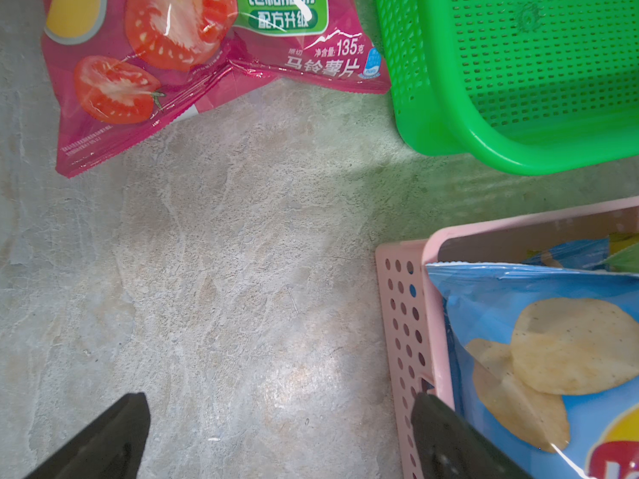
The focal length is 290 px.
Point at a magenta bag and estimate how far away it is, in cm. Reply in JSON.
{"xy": [160, 43], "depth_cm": 13.7}
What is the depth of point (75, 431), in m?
0.203
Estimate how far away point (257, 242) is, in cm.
22.7
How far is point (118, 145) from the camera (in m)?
0.169
